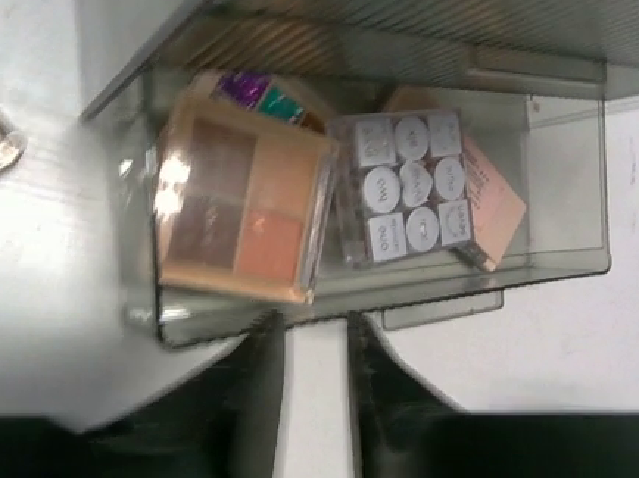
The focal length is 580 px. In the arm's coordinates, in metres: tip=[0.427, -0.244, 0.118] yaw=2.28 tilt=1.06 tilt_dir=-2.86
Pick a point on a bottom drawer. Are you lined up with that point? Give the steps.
Bottom drawer: at (545, 143)
Spot straight below the gripper: (177, 308)
Gap right in the image: about 0.228 m
Gap up in the image: about 0.095 m
Image right, in the arm's axes = (cos(yaw), sin(yaw)) = (cos(2.28), sin(2.28)) = (-0.651, 0.759)
Image up, in the arm's axes = (-sin(yaw), cos(yaw)) = (-0.759, -0.651)
Move = gap right * image right + gap up * image up = 0.228 * (-0.651, 0.759) + 0.095 * (-0.759, -0.651) = (-0.221, 0.111) m
Target = tip + move = (0.427, -0.244) + (-0.221, 0.111) = (0.206, -0.133) m
Distance to move = sqrt((-0.221)^2 + 0.111^2) = 0.247 m
Lined up (within 0.02 m)? 0.247 >= 0.02, so no
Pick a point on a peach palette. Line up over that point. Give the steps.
Peach palette: at (245, 177)
Spot straight below the gripper: (177, 308)
Gap right in the image: about 0.015 m
Gap up in the image: about 0.049 m
Image right, in the arm's axes = (cos(yaw), sin(yaw)) = (cos(2.28), sin(2.28)) = (-0.651, 0.759)
Image up, in the arm's axes = (-sin(yaw), cos(yaw)) = (-0.759, -0.651)
Move = gap right * image right + gap up * image up = 0.015 * (-0.651, 0.759) + 0.049 * (-0.759, -0.651) = (-0.047, -0.021) m
Target = tip + move = (0.427, -0.244) + (-0.047, -0.021) = (0.380, -0.265) m
Distance to move = sqrt((-0.047)^2 + (-0.021)^2) = 0.051 m
Lined up to begin with (within 0.02 m)? 0.051 >= 0.02, so no
